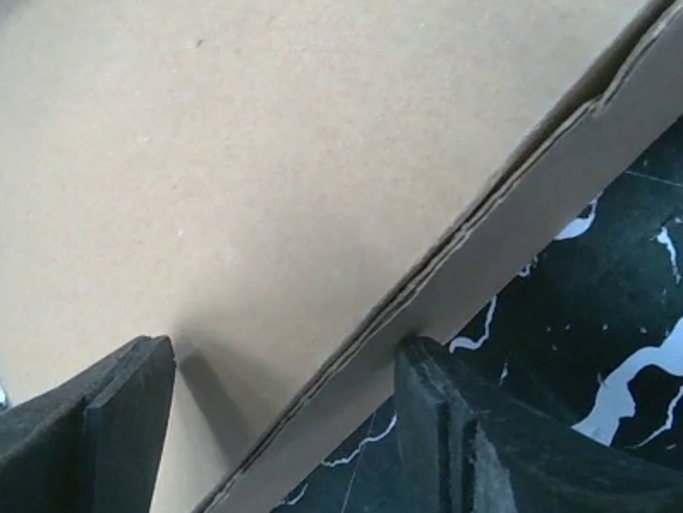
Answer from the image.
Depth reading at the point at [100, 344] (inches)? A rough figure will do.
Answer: 7 inches
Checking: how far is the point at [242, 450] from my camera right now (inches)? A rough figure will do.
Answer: 6 inches
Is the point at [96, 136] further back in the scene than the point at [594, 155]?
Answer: yes
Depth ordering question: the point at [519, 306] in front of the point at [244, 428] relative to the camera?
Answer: no
